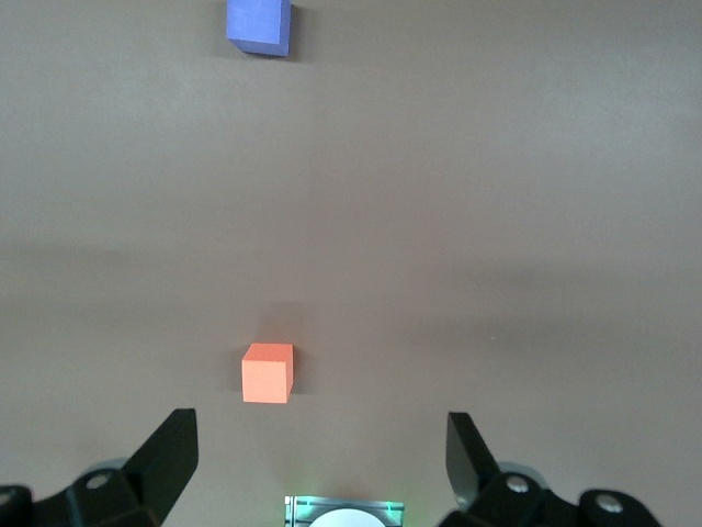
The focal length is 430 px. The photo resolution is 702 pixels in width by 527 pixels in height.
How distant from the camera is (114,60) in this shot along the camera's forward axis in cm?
53.3

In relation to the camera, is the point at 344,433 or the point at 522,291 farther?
the point at 344,433

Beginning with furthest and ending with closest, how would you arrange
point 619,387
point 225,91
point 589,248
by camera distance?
point 619,387
point 589,248
point 225,91

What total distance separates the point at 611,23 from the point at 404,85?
0.865 ft

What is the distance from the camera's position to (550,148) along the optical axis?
0.56 m

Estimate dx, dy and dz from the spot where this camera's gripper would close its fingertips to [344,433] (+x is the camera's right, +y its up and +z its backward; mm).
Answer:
(-3, -203, -500)

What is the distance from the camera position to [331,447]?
0.67 m

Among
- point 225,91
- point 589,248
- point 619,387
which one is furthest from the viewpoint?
point 619,387

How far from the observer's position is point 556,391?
642 mm

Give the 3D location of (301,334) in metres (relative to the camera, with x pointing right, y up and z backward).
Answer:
(-0.077, -0.101, -0.623)

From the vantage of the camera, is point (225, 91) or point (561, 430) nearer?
point (225, 91)

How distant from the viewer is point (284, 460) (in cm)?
67.7

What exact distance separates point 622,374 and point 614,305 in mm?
114

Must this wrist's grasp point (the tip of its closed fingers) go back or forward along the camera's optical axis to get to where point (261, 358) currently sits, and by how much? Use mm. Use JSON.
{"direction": "forward", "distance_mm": 419}

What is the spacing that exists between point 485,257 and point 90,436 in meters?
0.67

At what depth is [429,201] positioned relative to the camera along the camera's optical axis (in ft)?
1.88

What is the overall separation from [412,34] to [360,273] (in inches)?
12.38

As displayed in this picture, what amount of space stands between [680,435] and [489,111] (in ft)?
1.92

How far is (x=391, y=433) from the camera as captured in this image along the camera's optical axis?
26.10 inches

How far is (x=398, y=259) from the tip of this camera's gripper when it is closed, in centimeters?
44.1

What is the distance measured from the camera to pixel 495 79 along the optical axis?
0.54 meters

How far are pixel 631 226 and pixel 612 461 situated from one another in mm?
380

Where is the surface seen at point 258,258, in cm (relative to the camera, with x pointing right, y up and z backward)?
(-13.4, 0.9, -59.5)

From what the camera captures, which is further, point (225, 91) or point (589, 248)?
point (589, 248)

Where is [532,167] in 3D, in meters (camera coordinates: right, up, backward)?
(0.237, 0.130, -0.561)

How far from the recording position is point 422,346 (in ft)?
2.05

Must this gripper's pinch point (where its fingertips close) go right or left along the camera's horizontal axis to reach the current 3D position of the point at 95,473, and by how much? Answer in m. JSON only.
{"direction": "left", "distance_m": 0.055}
